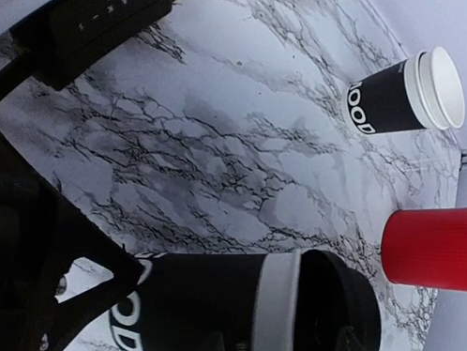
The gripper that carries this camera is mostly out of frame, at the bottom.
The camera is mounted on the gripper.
1. Horizontal alignment with the cup at pixel (444,248) requires moving which way, left or right?
right
2. What's the forward offset of the cup at pixel (444,248) from the fingertips along the tool axis (centimetres)? Leave out the unit.
20.7
